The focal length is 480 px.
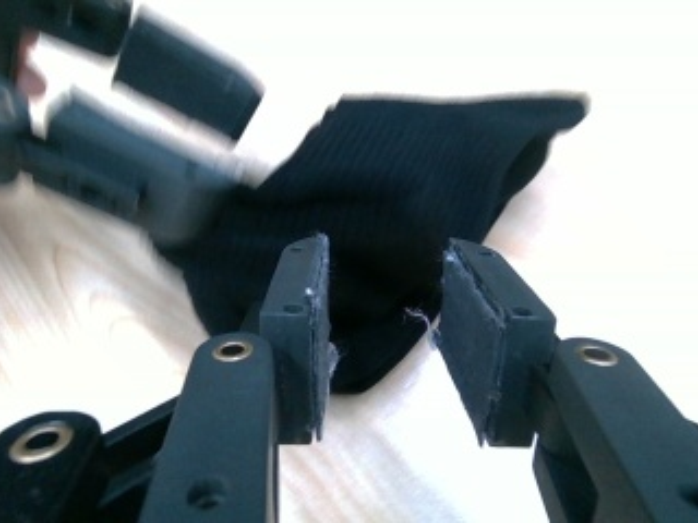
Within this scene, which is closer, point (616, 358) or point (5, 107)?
point (616, 358)

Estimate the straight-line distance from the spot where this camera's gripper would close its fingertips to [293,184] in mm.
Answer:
33

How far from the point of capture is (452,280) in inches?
3.53

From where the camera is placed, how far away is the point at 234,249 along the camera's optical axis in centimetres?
11.0

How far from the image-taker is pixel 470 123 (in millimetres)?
132

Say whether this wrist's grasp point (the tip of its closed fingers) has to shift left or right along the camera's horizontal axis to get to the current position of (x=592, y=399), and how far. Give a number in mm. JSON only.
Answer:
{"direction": "right", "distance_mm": 21}

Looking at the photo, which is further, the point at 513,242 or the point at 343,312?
the point at 513,242

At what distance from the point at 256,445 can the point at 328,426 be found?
9.3cm

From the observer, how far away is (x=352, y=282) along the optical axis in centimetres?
12.3

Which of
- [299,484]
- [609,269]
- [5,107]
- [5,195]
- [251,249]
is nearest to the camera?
[5,107]

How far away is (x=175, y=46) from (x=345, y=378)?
10.6cm

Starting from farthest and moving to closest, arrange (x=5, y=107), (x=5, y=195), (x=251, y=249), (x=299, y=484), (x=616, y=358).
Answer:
1. (x=5, y=195)
2. (x=299, y=484)
3. (x=251, y=249)
4. (x=5, y=107)
5. (x=616, y=358)

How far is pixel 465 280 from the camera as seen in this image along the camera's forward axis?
3.27 inches

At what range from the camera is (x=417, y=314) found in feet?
0.428

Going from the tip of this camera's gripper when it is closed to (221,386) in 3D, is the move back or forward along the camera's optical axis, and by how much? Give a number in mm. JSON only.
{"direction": "back", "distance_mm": 53}

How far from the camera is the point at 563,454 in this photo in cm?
6.4

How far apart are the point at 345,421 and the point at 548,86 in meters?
0.187

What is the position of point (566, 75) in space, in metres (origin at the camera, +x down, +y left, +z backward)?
(-0.092, -0.107, -0.233)

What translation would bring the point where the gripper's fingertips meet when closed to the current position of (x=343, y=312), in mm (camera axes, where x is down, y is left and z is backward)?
(7, 10, -13)

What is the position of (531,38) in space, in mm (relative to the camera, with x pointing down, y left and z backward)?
(-120, -98, -254)

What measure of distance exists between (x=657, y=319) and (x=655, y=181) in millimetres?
66

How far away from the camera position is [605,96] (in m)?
0.222

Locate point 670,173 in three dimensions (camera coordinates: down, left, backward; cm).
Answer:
(-3.6, -13.2, -19.3)

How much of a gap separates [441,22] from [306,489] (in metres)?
0.248

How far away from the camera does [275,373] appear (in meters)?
0.068

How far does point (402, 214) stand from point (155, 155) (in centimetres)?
5.6

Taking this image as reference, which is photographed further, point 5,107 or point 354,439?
point 354,439
